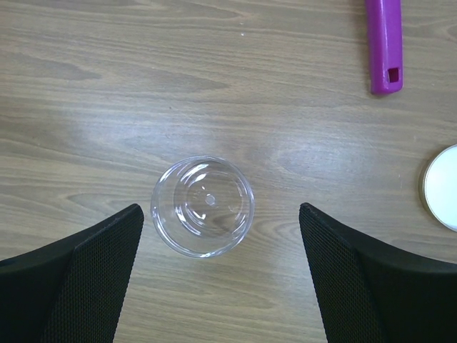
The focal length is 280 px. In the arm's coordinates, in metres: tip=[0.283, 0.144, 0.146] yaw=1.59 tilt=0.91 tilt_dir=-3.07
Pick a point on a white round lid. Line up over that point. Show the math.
White round lid: pixel (440, 179)
Where the gripper would land: (234, 198)
Gap right in the image ≈ 0.197 m
Gap up in the image ≈ 0.016 m
Image right, in the arm's axes = (cos(yaw), sin(yaw)) = (cos(1.59), sin(1.59)) = (-0.019, 1.000)
Image up, in the arm's axes = (-sin(yaw), cos(yaw)) = (-1.000, -0.019)
Move = gap right × image right + gap up × image up = 0.197 × (-0.019, 1.000) + 0.016 × (-1.000, -0.019) = (-0.020, 0.197) m
Goal = tip + move = (0.283, 0.144) + (-0.020, 0.197) = (0.263, 0.341) m
Distance to move = √((-0.020)² + 0.197²) = 0.198 m
Already lined up (within 0.02 m)? 0.198 ≥ 0.02, so no
